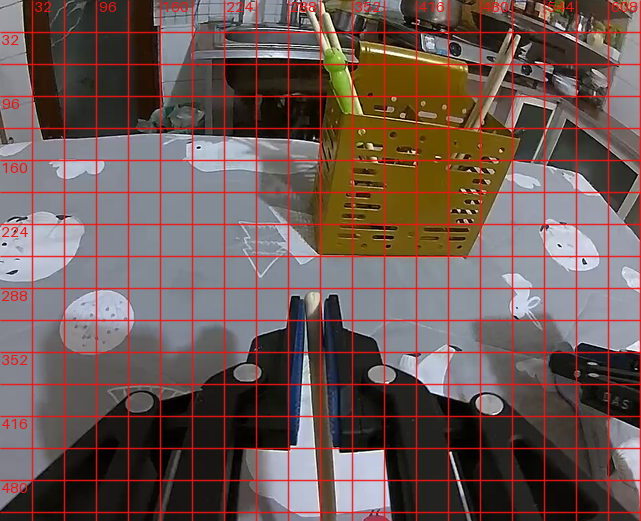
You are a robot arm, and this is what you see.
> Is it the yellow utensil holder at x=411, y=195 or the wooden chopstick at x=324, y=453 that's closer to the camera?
wooden chopstick
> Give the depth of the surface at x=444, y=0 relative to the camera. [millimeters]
921
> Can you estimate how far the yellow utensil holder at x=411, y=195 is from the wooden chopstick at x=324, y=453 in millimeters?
208
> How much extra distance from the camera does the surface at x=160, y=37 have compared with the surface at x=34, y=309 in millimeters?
887
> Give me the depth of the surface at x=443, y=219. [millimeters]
282
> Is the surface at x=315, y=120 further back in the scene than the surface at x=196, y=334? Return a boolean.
True
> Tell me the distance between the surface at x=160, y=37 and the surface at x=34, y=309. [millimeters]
1360
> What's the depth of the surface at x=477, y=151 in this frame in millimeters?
236
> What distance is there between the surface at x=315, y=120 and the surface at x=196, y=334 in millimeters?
1201
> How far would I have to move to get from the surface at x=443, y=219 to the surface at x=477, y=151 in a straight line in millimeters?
68
